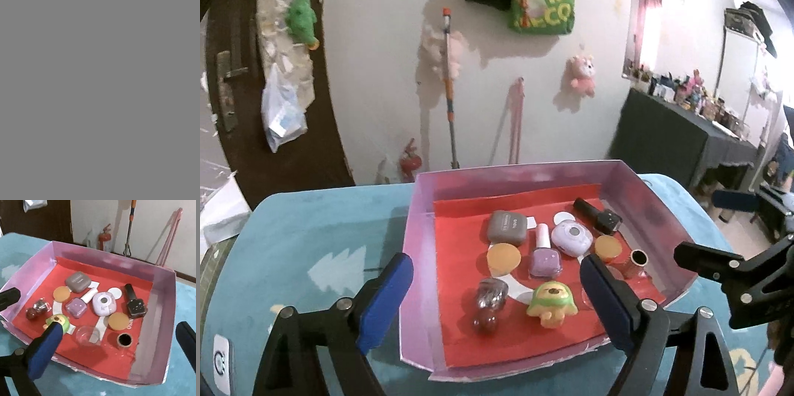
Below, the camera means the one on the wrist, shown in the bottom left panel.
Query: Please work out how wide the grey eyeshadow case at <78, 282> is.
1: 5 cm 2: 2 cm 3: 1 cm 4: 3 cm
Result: 1
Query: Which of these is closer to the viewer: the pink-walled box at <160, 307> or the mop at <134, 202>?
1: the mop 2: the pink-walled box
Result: 2
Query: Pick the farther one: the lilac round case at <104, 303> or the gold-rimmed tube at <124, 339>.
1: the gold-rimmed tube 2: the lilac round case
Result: 2
